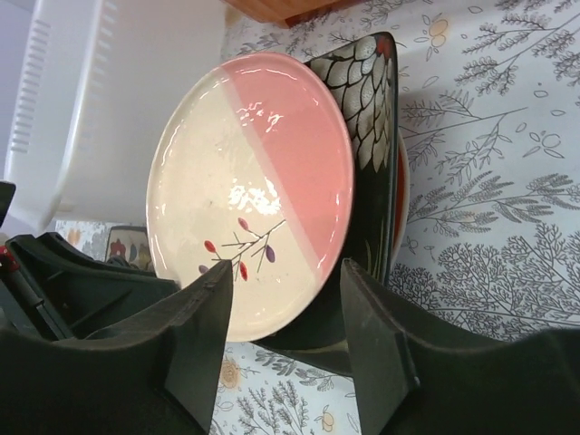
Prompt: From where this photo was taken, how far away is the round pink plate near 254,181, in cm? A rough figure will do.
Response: 24 centimeters

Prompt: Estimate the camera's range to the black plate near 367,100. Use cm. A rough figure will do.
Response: 19 centimeters

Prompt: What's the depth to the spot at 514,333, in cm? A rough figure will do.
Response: 20 centimeters

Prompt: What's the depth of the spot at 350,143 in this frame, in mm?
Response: 193 millimeters

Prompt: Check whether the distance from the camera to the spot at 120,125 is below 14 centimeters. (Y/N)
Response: N

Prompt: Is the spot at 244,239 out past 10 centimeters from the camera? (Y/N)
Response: Y

